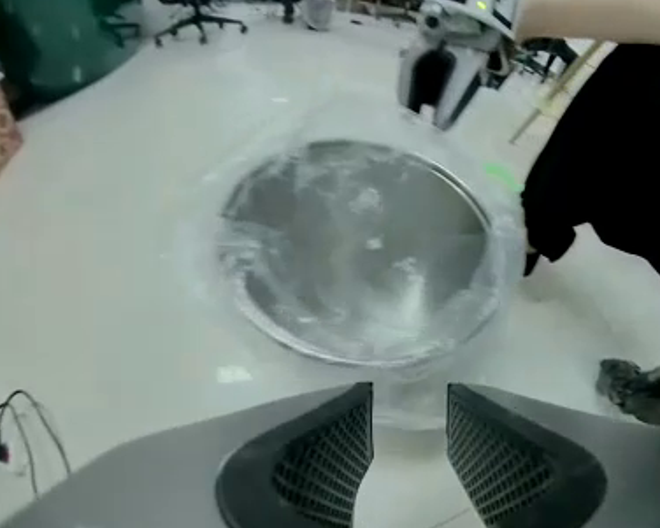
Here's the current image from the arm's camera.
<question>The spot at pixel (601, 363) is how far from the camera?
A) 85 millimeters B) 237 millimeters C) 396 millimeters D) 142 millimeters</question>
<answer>C)</answer>
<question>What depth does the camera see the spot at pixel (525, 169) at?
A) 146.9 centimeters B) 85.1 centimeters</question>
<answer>B)</answer>
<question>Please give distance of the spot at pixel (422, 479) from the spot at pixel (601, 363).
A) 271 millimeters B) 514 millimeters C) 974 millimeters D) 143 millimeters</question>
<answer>B)</answer>
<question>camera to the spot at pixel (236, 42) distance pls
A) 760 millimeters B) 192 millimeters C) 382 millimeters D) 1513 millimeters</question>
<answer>D)</answer>
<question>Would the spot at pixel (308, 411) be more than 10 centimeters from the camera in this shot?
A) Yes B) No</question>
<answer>B)</answer>
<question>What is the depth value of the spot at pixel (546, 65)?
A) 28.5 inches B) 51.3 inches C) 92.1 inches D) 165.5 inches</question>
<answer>C)</answer>
